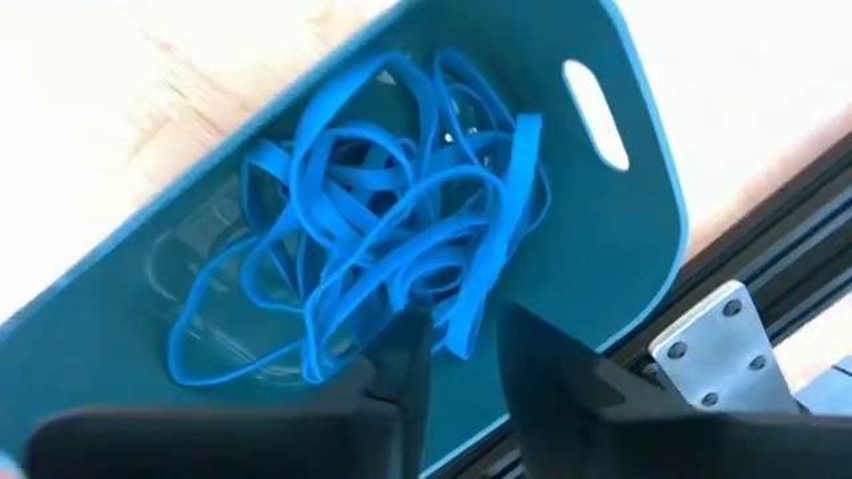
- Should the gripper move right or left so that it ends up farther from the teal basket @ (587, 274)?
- left
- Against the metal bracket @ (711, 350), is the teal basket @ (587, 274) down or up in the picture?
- up
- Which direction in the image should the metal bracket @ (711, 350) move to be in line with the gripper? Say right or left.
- left
